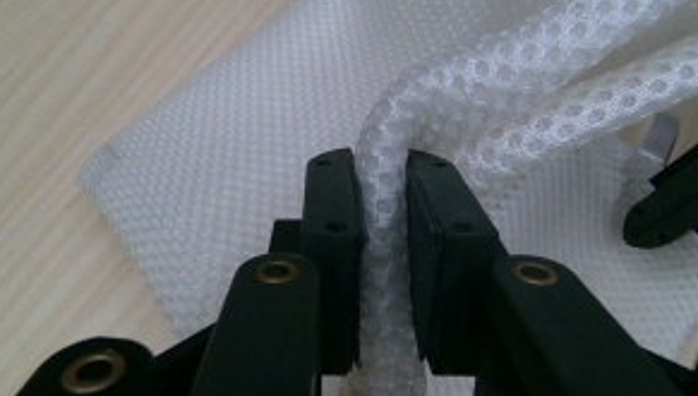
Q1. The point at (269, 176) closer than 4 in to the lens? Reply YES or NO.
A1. NO

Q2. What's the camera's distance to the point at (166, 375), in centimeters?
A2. 6.5 cm

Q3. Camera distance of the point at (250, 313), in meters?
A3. 0.066 m

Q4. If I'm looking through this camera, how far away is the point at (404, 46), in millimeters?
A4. 228 mm

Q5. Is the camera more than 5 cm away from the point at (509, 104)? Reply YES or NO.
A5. YES

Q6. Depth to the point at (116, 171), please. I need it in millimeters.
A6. 206 mm

